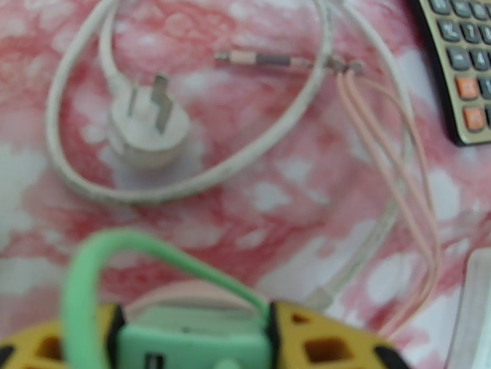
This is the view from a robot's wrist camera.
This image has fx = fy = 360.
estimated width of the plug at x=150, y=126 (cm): 3.8
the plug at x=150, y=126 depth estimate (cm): 15.2
